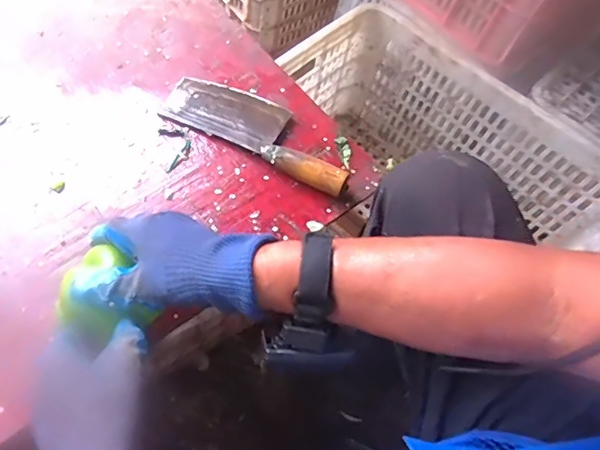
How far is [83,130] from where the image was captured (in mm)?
560

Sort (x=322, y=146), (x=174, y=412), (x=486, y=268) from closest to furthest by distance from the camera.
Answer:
(x=486, y=268)
(x=322, y=146)
(x=174, y=412)

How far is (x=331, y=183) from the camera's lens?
54.5 cm

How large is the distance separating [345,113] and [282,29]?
22.1 centimetres

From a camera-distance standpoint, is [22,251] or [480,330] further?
[22,251]

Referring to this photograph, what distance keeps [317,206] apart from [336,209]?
0.074 ft

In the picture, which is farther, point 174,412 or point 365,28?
point 365,28

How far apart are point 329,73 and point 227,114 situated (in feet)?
1.098

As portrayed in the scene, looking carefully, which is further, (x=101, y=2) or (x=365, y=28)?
(x=365, y=28)

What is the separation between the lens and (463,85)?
2.581ft

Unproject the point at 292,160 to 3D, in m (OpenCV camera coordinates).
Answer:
(-0.009, -0.072, 0.548)

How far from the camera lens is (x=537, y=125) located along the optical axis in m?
0.753

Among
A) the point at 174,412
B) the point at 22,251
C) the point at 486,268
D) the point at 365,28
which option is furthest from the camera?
the point at 365,28

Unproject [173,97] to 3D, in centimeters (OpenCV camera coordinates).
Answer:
(-16.0, -16.2, 59.6)

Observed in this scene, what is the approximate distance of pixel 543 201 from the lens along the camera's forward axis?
2.790 feet

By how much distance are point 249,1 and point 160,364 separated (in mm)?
678

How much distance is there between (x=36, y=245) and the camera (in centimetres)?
49.3

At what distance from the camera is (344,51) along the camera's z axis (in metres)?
0.839

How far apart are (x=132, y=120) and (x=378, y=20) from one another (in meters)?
0.452

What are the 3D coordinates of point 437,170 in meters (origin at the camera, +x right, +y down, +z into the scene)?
(0.120, -0.050, 0.451)

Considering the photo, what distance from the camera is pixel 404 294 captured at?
352 mm

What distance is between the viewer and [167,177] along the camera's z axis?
1.803 feet

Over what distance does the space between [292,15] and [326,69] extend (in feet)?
0.713
